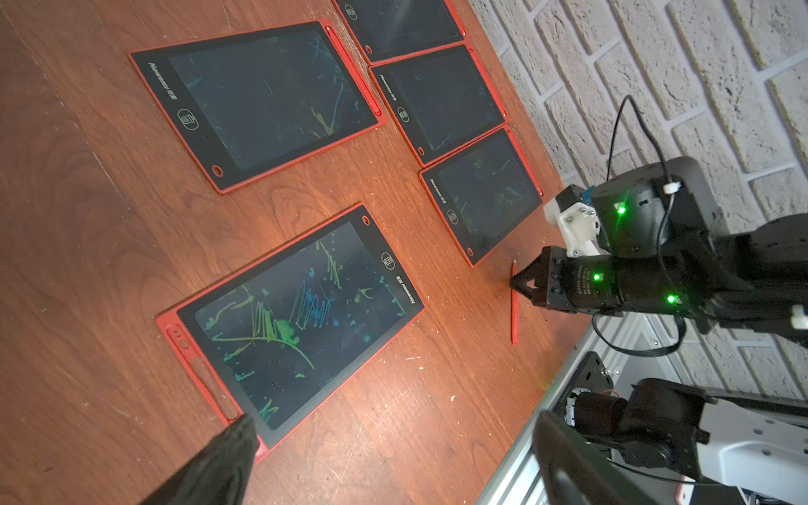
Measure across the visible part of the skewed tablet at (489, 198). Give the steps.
Actual size ≈ 13.5 cm
Endpoints: (463, 150), (509, 233)
Apparent size = √((509 − 463)² + (233 − 150)²) = 95 px
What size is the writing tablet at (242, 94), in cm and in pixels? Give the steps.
Actual size ≈ 21.5 cm
Endpoints: (172, 125), (344, 50)
Apparent size = √((344 − 172)² + (125 − 50)²) = 188 px
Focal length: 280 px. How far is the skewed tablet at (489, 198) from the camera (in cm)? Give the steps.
Distance from the camera = focal length × actual size ÷ apparent size = 280 × 13.5 ÷ 95 = 39.8 cm
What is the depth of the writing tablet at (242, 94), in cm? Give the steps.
Distance from the camera = focal length × actual size ÷ apparent size = 280 × 21.5 ÷ 188 = 32.0 cm
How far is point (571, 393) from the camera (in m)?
0.416
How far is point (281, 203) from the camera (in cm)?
29.5
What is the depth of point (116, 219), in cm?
23.5
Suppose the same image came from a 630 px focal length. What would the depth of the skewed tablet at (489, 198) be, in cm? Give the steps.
Distance from the camera = focal length × actual size ÷ apparent size = 630 × 13.5 ÷ 95 = 89.5 cm
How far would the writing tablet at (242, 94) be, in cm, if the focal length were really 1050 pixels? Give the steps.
Distance from the camera = focal length × actual size ÷ apparent size = 1050 × 21.5 ÷ 188 = 120.1 cm
